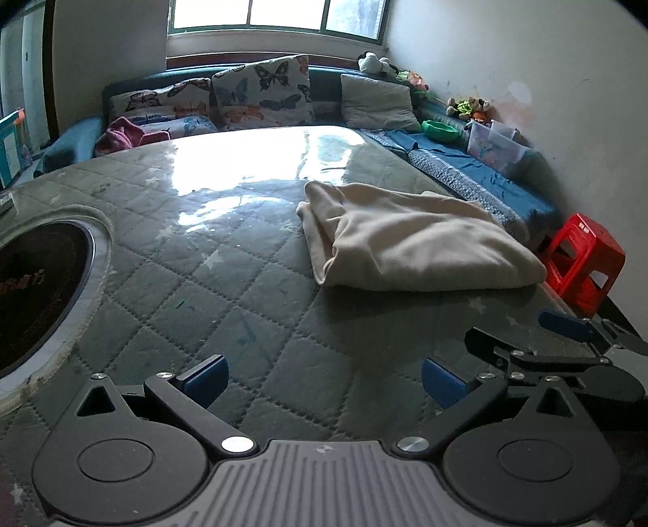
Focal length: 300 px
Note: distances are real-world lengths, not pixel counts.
The vector from the spot at pixel (178, 206) to the spot at pixel (276, 99) has a length of 162.0 centimeters.
The camera sees the spot at pixel (403, 293) at a depth of 25.6 centimeters.
Seen from the camera, the spot at pixel (276, 99) lies at a depth of 155.6 centimeters.
